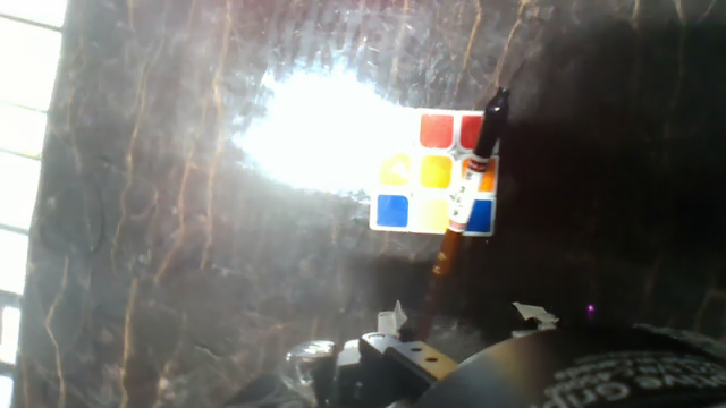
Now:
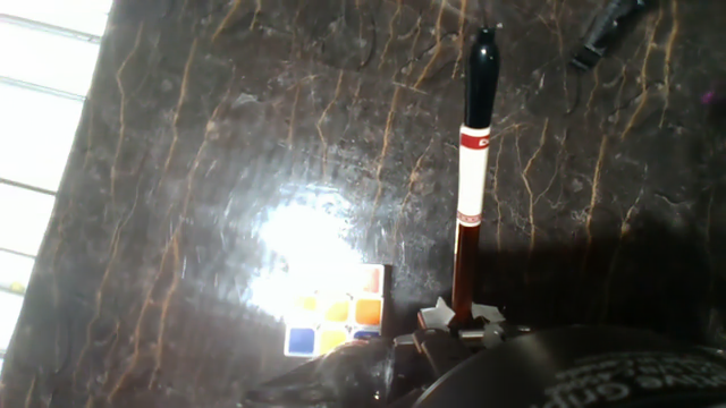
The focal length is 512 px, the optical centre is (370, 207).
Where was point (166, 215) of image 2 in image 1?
[201, 56]
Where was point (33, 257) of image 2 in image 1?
[45, 112]
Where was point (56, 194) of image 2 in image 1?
[61, 30]
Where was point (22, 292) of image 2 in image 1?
[37, 157]
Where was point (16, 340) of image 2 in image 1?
[39, 214]
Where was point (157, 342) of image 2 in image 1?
[206, 215]
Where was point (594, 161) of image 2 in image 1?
out of view
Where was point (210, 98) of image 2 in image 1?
out of view
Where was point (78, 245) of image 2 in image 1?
[97, 96]
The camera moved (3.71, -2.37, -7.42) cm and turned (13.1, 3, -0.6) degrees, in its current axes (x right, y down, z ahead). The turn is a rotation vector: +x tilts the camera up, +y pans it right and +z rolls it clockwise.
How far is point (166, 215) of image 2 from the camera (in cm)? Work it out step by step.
In image 1: (201, 56)
Lens distortion: small
Corrected for the turn = (201, 56) rotated by (-13.1, -3, 0.6) degrees = (179, 174)
Disparity in y = 174 − 215 = -41 px
Pixels from centre = 174 − 207 = -33 px
Depth = (focal length × move down − pixels from centre × move ahead) ÷ disparity = (512 × (-2.37) − (-33) × (-7.42)) ÷ (-41) = (-1213.44 − 244.86) ÷ (-41) = -1458.3 ÷ (-41) = 35.6 cm
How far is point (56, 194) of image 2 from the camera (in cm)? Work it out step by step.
In image 1: (61, 30)
Lens distortion: small
Corrected for the turn = (61, 30) rotated by (-13.1, -3, 0.6) degrees = (42, 147)
Disparity in y = 147 − 194 = -47 px
Pixels from centre = 147 − 207 = -60 px
Depth = (focal length × move down − pixels from centre × move ahead) ÷ disparity = (512 × (-2.37) − (-60) × (-7.42)) ÷ (-47) = (-1213.44 − 445.2) ÷ (-47) = -1658.64 ÷ (-47) = 35.3 cm
